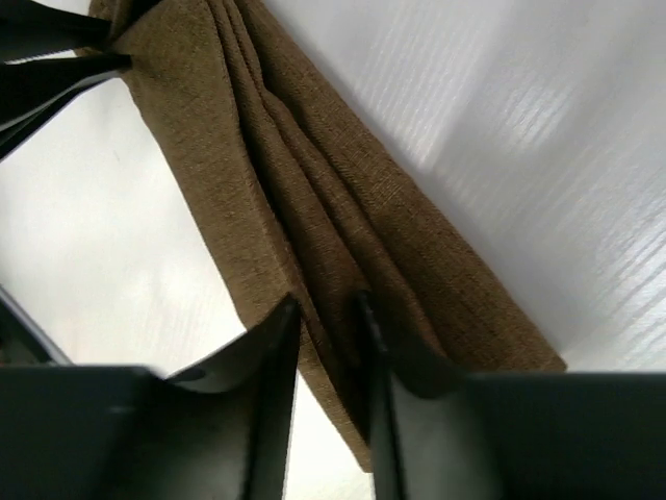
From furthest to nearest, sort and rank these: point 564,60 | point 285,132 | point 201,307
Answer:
point 201,307 > point 285,132 > point 564,60

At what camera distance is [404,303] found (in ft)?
0.450

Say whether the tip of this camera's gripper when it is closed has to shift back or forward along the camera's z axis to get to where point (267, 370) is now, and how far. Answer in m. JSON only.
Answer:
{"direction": "back", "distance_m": 0.071}

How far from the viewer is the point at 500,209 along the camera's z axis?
140 mm

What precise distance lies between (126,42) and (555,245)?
0.180 metres

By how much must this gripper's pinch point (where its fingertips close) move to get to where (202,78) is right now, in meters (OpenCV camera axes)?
(-0.047, -0.082, 0.003)

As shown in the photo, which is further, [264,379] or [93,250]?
[93,250]

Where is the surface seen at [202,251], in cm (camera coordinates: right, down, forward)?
(-7.2, 0.1, 22.3)

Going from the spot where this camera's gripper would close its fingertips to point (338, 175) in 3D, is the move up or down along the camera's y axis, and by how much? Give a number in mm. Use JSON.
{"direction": "up", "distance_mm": 44}

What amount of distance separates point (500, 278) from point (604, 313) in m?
0.034

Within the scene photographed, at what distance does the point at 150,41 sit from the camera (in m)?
0.158

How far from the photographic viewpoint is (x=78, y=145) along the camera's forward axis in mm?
251

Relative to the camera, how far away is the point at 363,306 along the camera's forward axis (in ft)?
0.409

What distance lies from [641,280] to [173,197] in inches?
8.28

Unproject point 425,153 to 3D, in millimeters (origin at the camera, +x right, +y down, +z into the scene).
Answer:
(33, -34, 146)

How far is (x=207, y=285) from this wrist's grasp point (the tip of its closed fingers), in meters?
0.106

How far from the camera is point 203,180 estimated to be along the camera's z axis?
0.164 metres

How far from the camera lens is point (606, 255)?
128 millimetres

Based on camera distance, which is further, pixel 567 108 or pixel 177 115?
pixel 177 115

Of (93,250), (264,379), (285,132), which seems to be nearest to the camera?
(264,379)

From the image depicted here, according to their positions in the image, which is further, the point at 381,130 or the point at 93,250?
the point at 93,250

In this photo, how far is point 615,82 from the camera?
11.4 centimetres

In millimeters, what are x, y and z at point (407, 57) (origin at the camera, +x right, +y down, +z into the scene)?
(25, -66, 140)

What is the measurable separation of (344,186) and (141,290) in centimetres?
18.4

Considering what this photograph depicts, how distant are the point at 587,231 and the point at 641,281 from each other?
0.022m

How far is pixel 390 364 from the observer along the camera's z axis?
0.081 m

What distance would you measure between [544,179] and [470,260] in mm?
35
